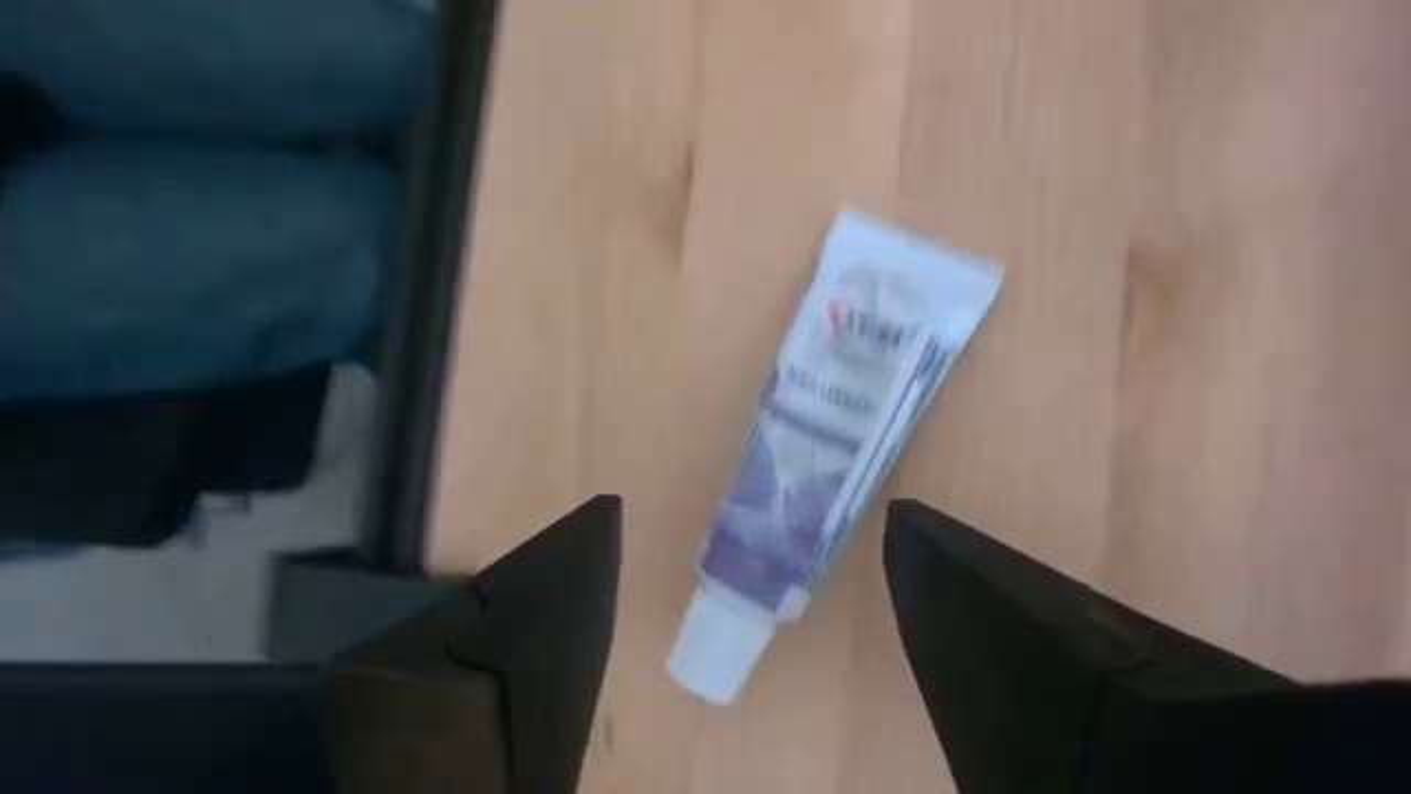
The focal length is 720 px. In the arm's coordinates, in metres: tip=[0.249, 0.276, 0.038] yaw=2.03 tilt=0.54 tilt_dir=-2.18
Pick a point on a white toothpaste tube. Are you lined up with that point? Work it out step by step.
White toothpaste tube: pixel (827, 451)
Where the gripper would land: (796, 512)
Error right in the image ≈ 0.006 m
Error up in the image ≈ 0.013 m
Image right, in the arm's axes = (cos(yaw), sin(yaw)) = (cos(2.03), sin(2.03)) = (-0.443, 0.896)
Image up, in the arm's axes = (-sin(yaw), cos(yaw)) = (-0.896, -0.443)
Move = error right * image right + error up * image up = 0.006 * (-0.443, 0.896) + 0.013 * (-0.896, -0.443) = (-0.014, 0.000) m
New position = tip + move = (0.249, 0.276) + (-0.014, 0.000) = (0.235, 0.276) m
Length of the move = sqrt((-0.014)^2 + 0.000^2) = 0.014 m
Lined up (within 0.02 m)? 0.014 < 0.02, so yes
